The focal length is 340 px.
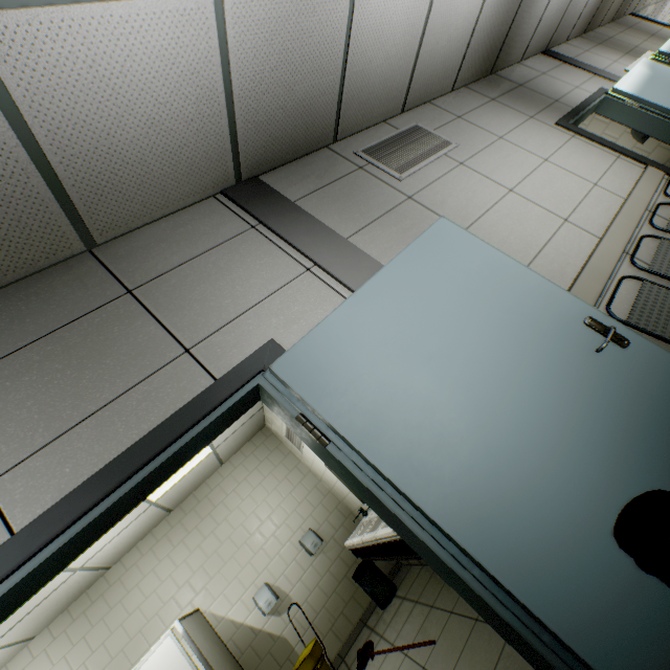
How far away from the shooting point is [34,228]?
1569 millimetres

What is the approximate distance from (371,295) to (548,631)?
144cm

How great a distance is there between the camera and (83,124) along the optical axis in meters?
1.47

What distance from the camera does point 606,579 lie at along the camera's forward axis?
3.85 ft

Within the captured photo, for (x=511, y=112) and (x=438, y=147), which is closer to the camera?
(x=438, y=147)

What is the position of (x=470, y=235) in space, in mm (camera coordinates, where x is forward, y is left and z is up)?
(2012, -814, 600)

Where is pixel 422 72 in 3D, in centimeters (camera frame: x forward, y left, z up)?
(314, -82, 246)

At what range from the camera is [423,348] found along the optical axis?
1.59 m

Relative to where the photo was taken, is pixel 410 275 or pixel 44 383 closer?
pixel 44 383

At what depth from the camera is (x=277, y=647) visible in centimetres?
473

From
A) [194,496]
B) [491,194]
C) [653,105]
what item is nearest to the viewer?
[491,194]

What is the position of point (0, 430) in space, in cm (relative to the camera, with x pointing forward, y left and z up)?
(129, 129, -37)

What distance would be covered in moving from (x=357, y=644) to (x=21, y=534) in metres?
5.30

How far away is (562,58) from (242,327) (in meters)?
6.76

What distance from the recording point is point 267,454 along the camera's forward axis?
6.15 meters

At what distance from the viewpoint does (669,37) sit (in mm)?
7277

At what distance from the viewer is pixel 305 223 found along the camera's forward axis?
2164mm

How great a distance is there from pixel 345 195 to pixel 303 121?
599mm

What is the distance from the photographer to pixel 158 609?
15.7 feet

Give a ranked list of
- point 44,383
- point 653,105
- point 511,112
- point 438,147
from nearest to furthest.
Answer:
point 44,383 → point 438,147 → point 511,112 → point 653,105

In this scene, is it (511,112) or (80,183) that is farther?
(511,112)

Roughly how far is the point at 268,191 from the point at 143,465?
183cm

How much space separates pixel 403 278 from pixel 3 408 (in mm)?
1849
